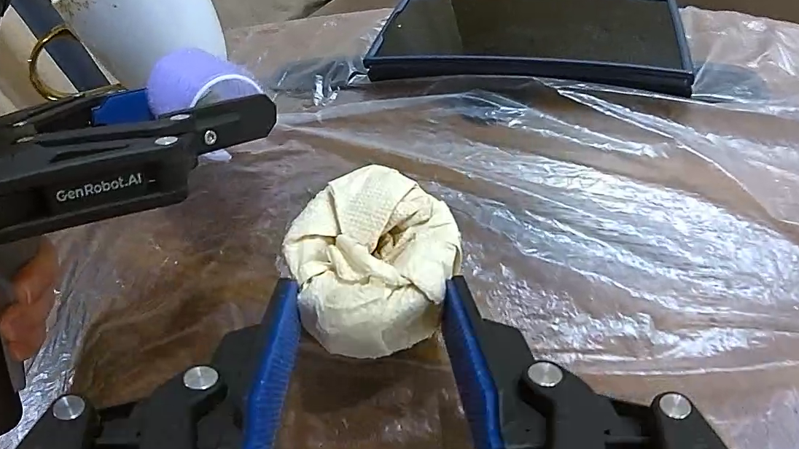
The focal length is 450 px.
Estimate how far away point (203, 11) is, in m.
0.254
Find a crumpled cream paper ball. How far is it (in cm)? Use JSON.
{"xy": [373, 260], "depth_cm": 11.9}
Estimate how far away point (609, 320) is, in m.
0.121
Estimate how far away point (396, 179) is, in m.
0.135
